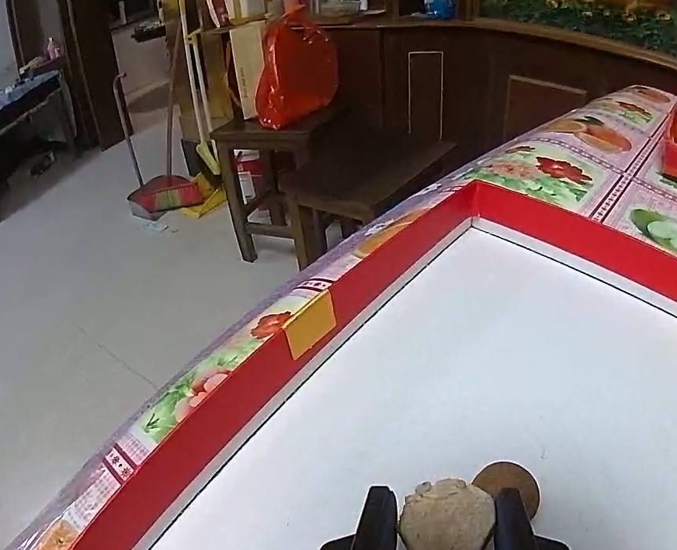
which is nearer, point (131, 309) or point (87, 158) Point (131, 309).
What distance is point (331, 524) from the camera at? 0.4 ft.
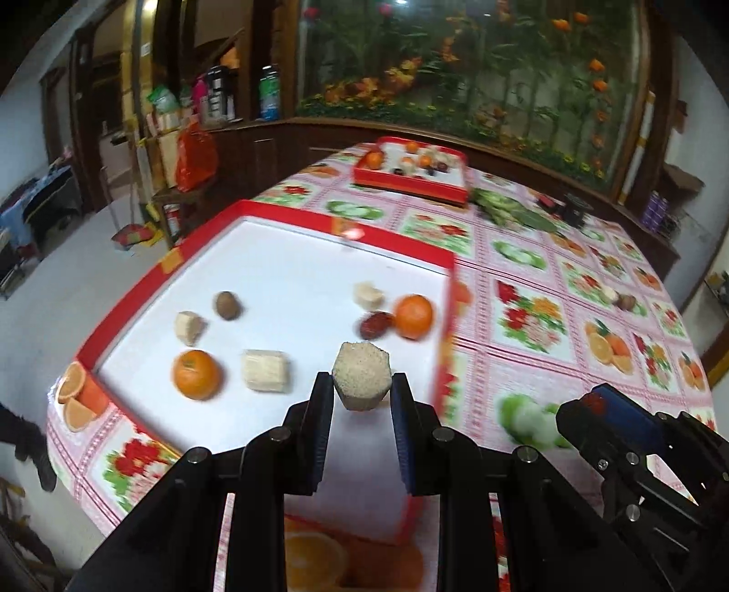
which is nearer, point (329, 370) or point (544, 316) Point (329, 370).
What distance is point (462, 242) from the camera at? 1.1 ft.
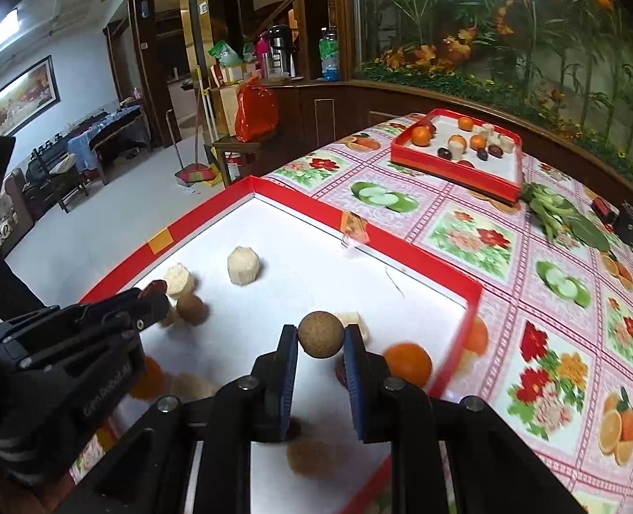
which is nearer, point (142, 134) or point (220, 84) Point (220, 84).
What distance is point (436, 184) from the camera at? 1.1 ft.
